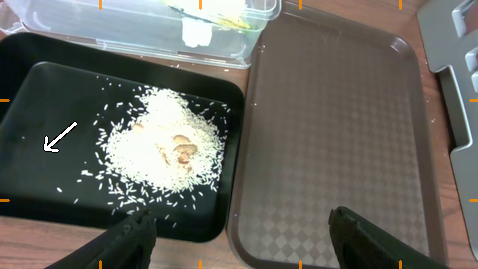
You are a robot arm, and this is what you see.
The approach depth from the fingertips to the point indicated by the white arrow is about 0.159 meters.
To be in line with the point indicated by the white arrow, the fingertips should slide 0.216 meters to the left.
